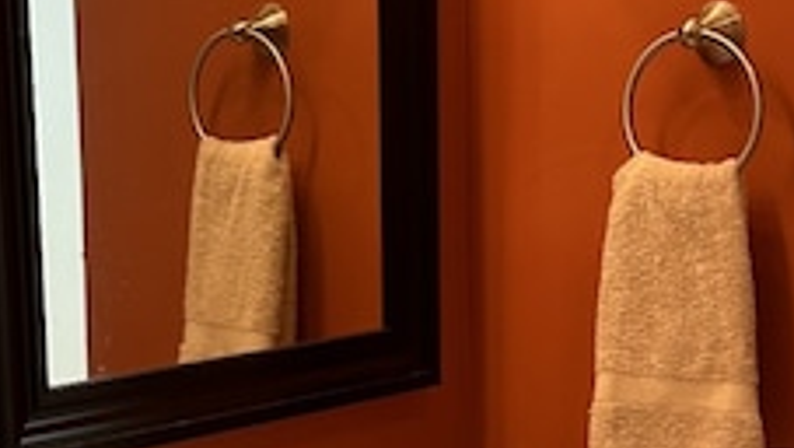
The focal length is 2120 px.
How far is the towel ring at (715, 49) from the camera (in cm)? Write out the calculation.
Edges: (736, 6), (737, 164)
Actual size ~ 15.3 cm
Size in pixels = sqrt((737 - 736)**2 + (164 - 6)**2) = 158 px
Distance = focal length * actual size / size in pixels = 2120 * 15.3 / 158 = 205.3 cm
